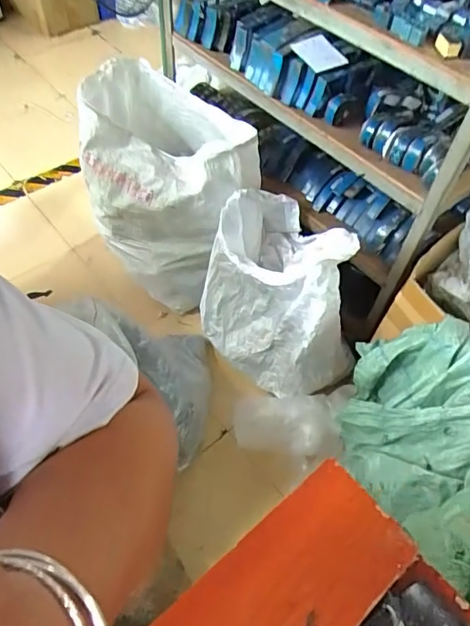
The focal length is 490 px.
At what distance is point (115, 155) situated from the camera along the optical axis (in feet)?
4.718

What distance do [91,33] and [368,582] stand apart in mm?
2487

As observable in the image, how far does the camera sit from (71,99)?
6.883ft

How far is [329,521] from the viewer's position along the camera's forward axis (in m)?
0.443

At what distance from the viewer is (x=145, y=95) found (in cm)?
149.7

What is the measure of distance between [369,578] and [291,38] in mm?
1208

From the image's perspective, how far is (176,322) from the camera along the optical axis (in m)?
1.697

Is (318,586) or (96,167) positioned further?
(96,167)

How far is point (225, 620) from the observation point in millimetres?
396

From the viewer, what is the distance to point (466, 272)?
4.358ft

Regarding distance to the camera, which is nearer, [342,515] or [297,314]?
[342,515]

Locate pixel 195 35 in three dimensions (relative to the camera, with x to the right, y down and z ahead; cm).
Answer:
(-11.0, -77.9, 136.9)

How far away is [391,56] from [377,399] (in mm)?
793

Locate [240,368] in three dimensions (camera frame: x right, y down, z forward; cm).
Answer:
(1.9, 18.0, 158.9)

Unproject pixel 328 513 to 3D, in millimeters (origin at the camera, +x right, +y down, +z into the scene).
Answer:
(85, 184, 446)

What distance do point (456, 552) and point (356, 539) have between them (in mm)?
279

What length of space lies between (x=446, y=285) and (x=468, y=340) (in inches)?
10.27

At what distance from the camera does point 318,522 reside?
44.1cm

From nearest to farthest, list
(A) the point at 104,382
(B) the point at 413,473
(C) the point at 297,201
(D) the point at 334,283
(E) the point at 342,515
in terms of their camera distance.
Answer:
(A) the point at 104,382 < (E) the point at 342,515 < (B) the point at 413,473 < (D) the point at 334,283 < (C) the point at 297,201

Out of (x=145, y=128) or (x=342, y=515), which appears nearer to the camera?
(x=342, y=515)

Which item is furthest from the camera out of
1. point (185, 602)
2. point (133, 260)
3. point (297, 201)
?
point (133, 260)

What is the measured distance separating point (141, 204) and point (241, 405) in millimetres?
689

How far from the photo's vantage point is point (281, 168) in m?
1.508
